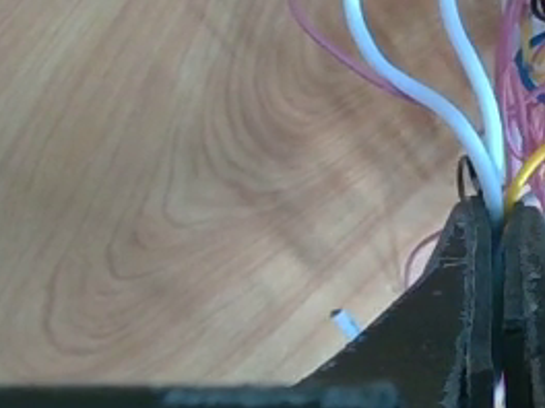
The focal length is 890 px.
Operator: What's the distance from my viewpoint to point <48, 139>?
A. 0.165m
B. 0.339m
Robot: A.
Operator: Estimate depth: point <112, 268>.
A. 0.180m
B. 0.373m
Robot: A.
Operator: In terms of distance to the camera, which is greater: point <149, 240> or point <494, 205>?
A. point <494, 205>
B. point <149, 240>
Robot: B.
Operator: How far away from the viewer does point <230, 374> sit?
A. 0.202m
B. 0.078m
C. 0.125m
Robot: A.
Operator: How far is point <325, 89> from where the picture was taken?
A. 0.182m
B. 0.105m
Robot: A.
